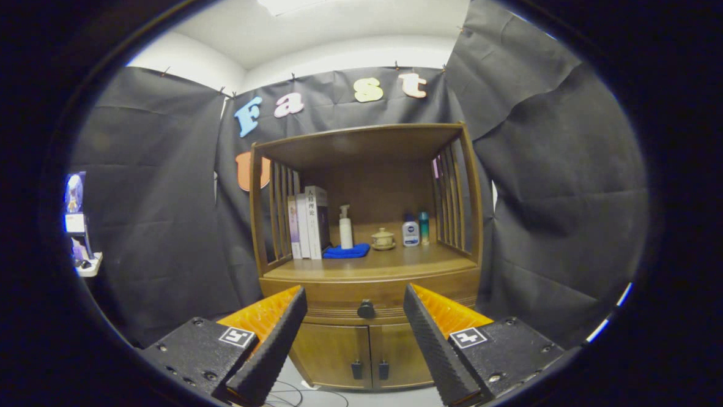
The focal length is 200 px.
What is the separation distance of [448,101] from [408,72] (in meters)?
0.474

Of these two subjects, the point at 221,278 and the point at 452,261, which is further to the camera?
the point at 221,278

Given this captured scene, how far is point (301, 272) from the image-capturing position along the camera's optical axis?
1.533 feet

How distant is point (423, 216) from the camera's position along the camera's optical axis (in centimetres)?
71.7

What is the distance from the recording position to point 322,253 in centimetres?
62.3

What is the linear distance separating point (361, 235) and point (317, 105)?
1116mm

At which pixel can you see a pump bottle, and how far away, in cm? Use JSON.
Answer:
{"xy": [345, 227], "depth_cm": 71.8}

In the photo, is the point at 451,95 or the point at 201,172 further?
the point at 451,95

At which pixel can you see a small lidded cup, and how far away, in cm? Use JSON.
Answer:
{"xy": [383, 238], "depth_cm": 67.3}

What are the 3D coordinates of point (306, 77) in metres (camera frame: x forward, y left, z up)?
(1.304, 0.465, 1.254)

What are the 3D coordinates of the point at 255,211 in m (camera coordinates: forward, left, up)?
(0.430, 0.256, -0.020)

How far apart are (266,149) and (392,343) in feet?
2.220

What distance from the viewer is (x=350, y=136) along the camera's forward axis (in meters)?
0.478

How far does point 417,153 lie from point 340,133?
1.034 ft

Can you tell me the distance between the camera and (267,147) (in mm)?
476

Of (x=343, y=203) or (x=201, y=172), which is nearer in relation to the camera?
(x=343, y=203)

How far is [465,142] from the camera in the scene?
422mm

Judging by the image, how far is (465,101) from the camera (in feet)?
3.480

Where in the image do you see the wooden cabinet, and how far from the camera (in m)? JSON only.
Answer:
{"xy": [366, 256], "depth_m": 0.609}

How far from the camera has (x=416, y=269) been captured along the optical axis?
434 mm
